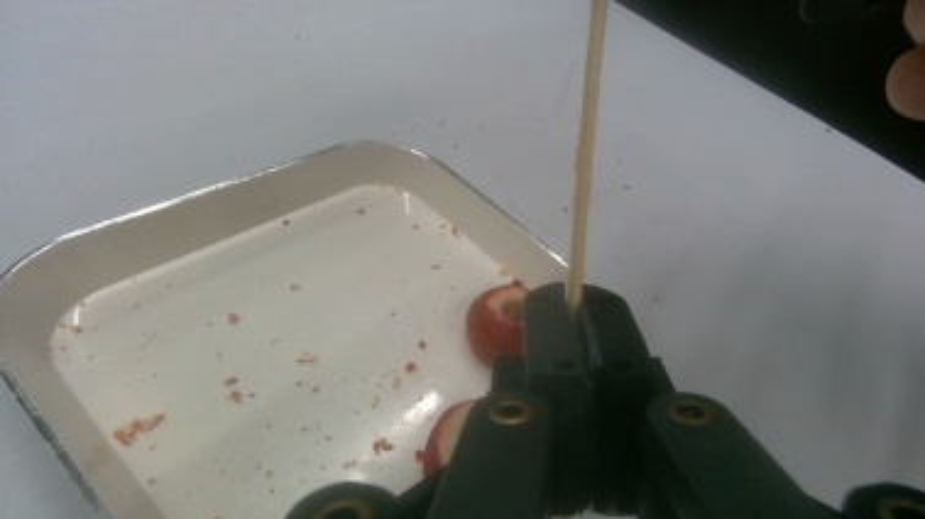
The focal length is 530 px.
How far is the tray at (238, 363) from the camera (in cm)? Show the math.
True span ≈ 15.0 cm
Edge pixels: (64, 459), (497, 211)
Span in pixels = √((497 − 64)² + (459 − 211)²) = 499 px
Depth = focal length × true span / span in pixels = 530 × 15.0 / 499 = 15.9 cm
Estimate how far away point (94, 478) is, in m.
0.12
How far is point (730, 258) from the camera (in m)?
0.26
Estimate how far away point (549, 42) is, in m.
0.37
